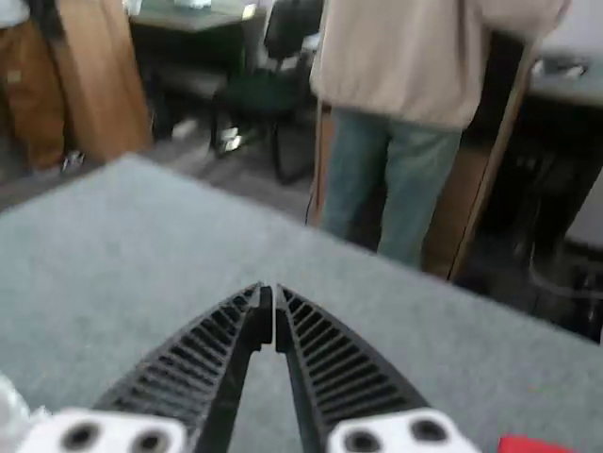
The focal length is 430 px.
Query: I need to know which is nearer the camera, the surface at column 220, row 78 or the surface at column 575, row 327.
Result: the surface at column 575, row 327
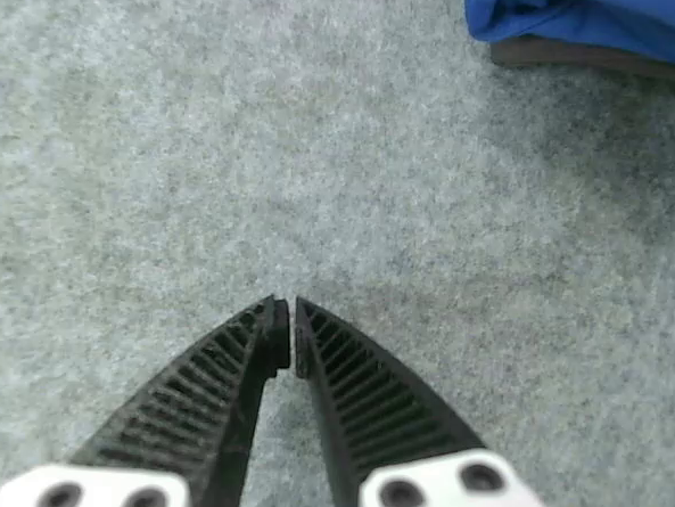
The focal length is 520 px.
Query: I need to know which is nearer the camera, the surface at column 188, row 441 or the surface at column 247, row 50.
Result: the surface at column 188, row 441
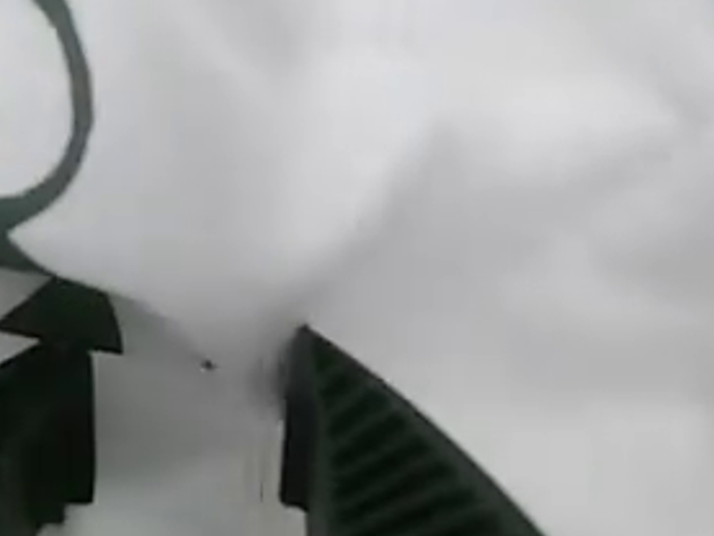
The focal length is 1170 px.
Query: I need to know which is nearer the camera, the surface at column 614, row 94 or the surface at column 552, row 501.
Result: the surface at column 614, row 94
